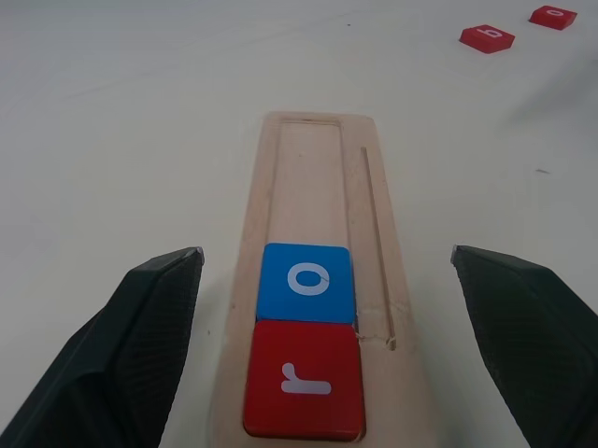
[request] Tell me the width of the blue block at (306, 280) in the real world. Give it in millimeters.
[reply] 30
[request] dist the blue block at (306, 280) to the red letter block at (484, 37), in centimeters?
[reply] 28
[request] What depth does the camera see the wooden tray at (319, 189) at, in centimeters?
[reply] 17
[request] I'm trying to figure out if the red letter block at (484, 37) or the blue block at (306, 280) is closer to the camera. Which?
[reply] blue block
